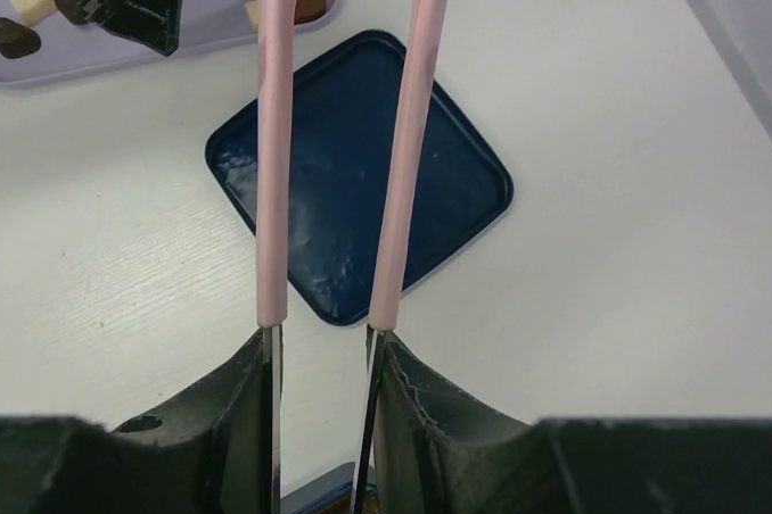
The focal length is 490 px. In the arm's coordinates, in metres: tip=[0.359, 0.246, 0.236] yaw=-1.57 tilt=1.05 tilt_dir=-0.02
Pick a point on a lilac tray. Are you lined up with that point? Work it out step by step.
Lilac tray: at (81, 51)
Spot straight below the gripper: (319, 345)
Gap right in the image ~ -0.195 m
Gap up in the image ~ 0.239 m
Image right, in the arm's axes = (cos(yaw), sin(yaw)) = (cos(-1.57), sin(-1.57)) = (0.001, -1.000)
Image up, in the arm's axes = (-sin(yaw), cos(yaw)) = (1.000, 0.001)
Move = gap right * image right + gap up * image up = -0.195 * (0.001, -1.000) + 0.239 * (1.000, 0.001) = (0.239, 0.195) m
Goal = tip + move = (0.359, 0.246) + (0.239, 0.195) = (0.598, 0.441) m
Length of the move = sqrt(0.239**2 + 0.195**2) = 0.308 m
Lined up (within 0.02 m)? 0.308 >= 0.02, so no
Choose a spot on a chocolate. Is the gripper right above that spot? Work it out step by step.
Chocolate: at (17, 42)
Spot straight below the gripper: (319, 345)
Gap right in the image ~ -0.243 m
Gap up in the image ~ 0.241 m
Image right, in the arm's axes = (cos(yaw), sin(yaw)) = (cos(-1.57), sin(-1.57)) = (0.001, -1.000)
Image up, in the arm's axes = (-sin(yaw), cos(yaw)) = (1.000, 0.001)
Move = gap right * image right + gap up * image up = -0.243 * (0.001, -1.000) + 0.241 * (1.000, 0.001) = (0.241, 0.243) m
Goal = tip + move = (0.359, 0.246) + (0.241, 0.243) = (0.600, 0.489) m
Length of the move = sqrt(0.241**2 + 0.243**2) = 0.342 m
Lined up (within 0.02 m)? 0.342 >= 0.02, so no
